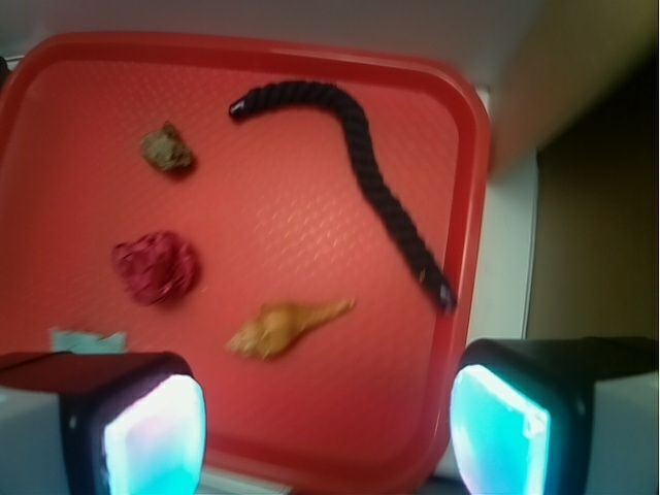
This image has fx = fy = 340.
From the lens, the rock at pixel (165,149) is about 23cm away.
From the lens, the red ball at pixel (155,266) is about 21cm away.
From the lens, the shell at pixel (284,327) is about 21cm away.
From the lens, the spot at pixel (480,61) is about 23cm away.
